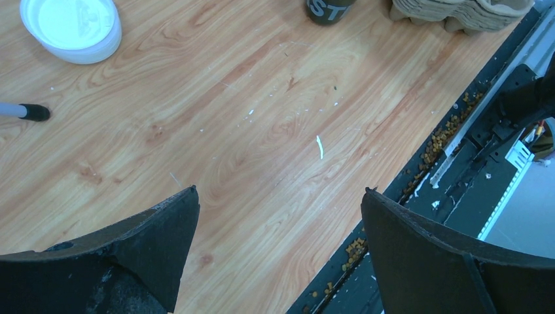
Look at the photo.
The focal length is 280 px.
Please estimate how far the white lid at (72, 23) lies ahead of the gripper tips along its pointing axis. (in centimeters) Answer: 24.1 centimeters
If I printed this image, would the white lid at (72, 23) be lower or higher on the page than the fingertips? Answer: higher
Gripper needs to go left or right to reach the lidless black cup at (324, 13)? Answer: right
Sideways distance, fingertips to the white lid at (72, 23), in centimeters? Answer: left by 23.9 centimeters
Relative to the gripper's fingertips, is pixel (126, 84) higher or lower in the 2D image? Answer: higher
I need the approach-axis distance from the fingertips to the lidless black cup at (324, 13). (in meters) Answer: 0.338 meters
